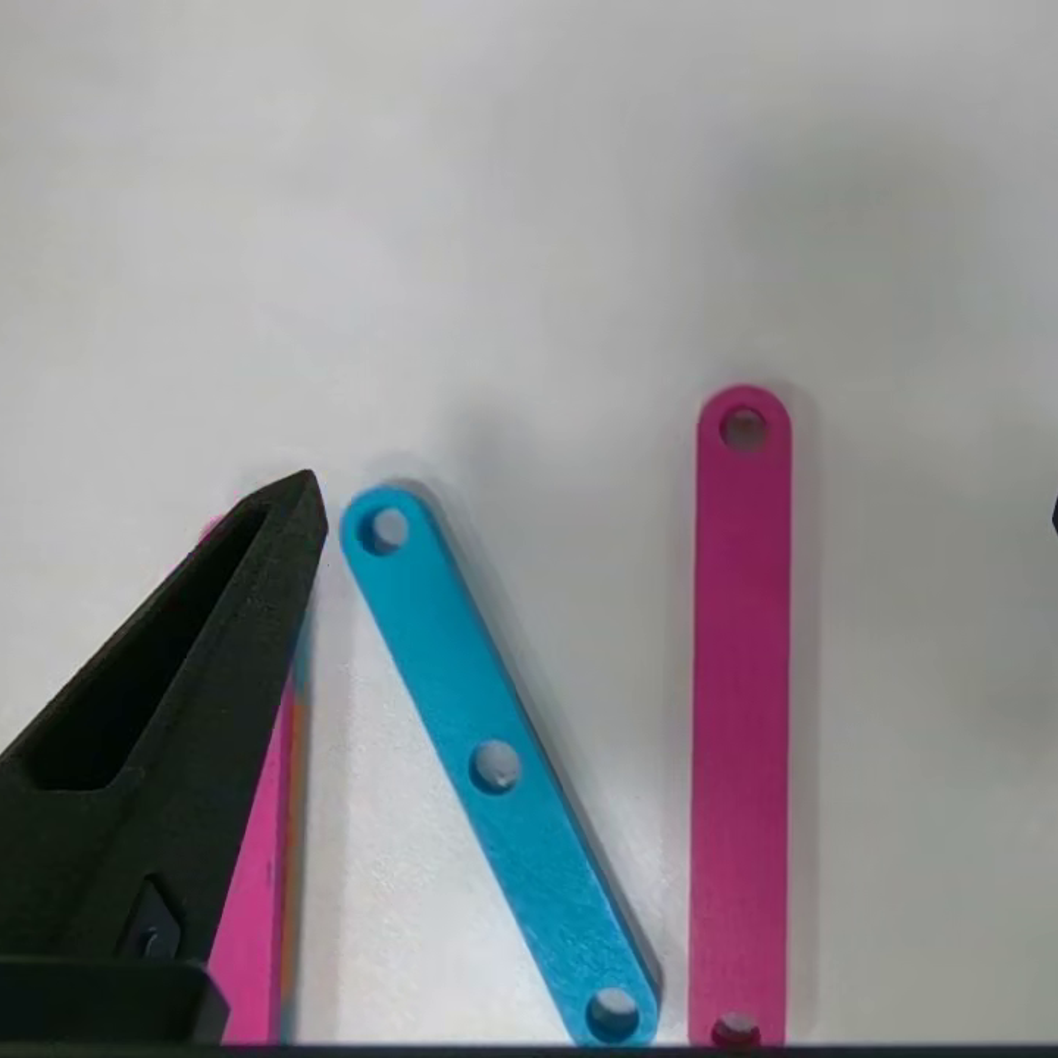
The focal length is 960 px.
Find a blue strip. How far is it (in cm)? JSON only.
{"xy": [573, 927], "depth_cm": 17.6}
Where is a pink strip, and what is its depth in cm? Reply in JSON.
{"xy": [744, 435], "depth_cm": 18.2}
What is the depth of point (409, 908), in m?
0.186
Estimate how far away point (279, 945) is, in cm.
18.1
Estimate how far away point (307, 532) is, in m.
0.124
